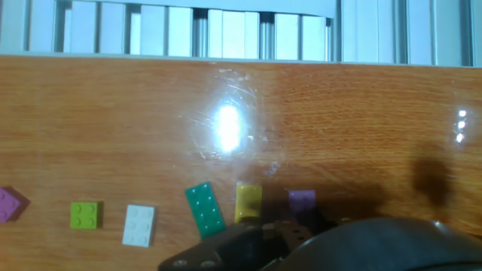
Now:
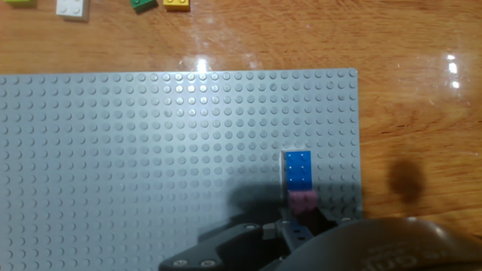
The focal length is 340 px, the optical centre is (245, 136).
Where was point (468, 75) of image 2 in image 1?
out of view
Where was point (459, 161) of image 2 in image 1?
out of view
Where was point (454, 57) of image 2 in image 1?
out of view
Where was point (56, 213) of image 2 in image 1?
out of view
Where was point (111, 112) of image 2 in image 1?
out of view
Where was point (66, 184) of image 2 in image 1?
out of view
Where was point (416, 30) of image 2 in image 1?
out of view
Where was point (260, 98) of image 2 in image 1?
out of view
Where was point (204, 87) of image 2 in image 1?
out of view
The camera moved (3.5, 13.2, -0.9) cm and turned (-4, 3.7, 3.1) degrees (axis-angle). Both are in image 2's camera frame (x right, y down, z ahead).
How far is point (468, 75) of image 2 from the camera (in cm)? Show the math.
Same point in image 1: out of view, so can't triangulate
Depth ≈ 24.7 cm
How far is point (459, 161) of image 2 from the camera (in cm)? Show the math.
Same point in image 1: out of view, so can't triangulate
Depth ≈ 24.6 cm
